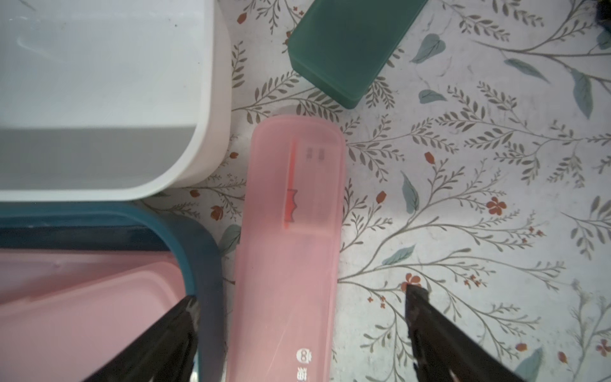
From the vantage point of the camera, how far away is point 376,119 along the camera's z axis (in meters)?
0.181

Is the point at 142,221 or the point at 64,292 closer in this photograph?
the point at 142,221

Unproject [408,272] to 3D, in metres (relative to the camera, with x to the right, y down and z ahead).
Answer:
(0.085, 0.065, 0.173)

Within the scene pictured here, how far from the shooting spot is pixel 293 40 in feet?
0.539

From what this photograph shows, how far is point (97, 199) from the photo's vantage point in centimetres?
11.4

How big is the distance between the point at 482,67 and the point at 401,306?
0.651ft

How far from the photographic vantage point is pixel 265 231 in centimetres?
16.5

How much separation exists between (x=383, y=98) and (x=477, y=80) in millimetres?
80

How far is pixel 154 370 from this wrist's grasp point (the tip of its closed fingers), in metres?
0.056

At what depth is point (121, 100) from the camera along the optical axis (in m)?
0.187

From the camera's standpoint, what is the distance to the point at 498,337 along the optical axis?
0.552 ft

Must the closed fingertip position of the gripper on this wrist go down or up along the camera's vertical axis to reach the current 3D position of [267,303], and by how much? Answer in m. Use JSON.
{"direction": "down", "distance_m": 0.036}

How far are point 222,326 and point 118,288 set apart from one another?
7.8 centimetres

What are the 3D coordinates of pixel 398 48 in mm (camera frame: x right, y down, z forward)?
(82, -112, 184)

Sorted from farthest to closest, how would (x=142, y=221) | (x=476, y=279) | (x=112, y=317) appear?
(x=476, y=279)
(x=112, y=317)
(x=142, y=221)

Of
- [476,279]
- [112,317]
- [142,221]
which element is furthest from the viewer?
[476,279]

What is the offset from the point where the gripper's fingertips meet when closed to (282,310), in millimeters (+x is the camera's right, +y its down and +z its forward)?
(-17, 41, 75)

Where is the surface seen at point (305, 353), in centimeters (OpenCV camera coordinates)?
(0.2, 12.0, 16.5)

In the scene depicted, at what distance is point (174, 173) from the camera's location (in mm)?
117

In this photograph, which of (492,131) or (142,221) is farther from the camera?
(492,131)

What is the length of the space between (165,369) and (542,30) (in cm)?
33.0

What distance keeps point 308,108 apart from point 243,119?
2.25 inches

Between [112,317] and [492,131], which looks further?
[492,131]

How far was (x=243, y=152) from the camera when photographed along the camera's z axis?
183 mm

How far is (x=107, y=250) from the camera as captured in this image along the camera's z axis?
167mm

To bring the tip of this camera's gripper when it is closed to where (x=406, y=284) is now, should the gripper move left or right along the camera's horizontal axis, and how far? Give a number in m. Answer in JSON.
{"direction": "right", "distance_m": 0.083}

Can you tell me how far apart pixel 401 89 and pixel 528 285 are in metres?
0.179
